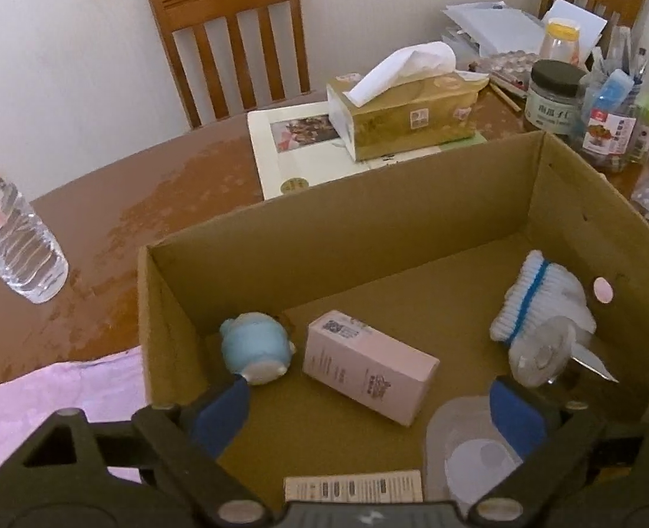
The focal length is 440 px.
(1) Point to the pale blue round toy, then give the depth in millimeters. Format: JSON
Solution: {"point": [256, 347], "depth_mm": 255}
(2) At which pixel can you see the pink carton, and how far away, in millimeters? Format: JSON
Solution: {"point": [370, 366], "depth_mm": 238}
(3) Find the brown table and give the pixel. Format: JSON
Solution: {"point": [98, 211]}
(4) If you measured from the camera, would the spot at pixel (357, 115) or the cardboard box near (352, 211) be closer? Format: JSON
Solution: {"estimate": "cardboard box near (352, 211)"}
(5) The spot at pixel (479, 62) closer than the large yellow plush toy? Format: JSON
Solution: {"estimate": null}
